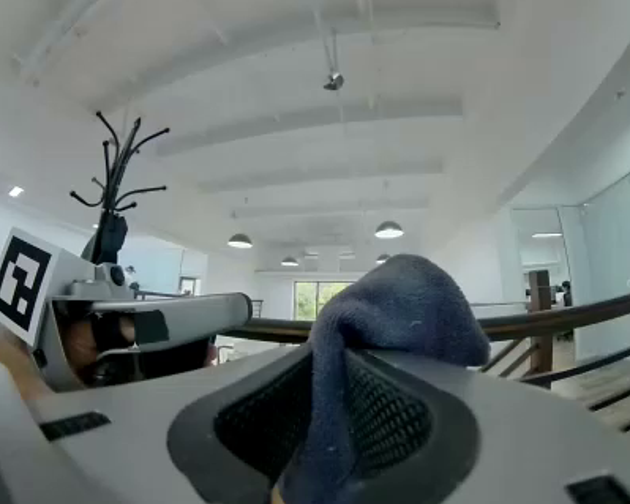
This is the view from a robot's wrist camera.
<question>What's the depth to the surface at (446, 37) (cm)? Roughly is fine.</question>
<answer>207 cm</answer>
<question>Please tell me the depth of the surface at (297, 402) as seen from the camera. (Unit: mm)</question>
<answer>95 mm</answer>
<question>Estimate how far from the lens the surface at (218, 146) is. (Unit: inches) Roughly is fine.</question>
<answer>167 in</answer>
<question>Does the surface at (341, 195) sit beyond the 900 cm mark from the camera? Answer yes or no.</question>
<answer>No</answer>
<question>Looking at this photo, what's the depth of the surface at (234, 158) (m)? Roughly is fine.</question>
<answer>4.63 m</answer>
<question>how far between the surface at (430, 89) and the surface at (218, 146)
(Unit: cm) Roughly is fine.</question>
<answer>393 cm</answer>
